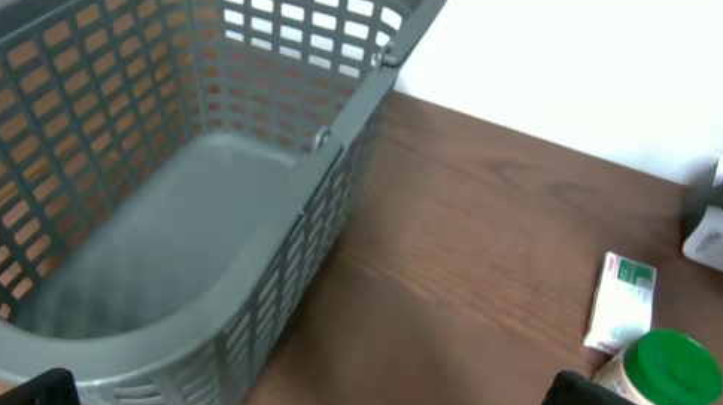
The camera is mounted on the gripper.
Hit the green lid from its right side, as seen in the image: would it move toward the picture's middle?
yes
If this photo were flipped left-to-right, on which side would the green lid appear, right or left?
left
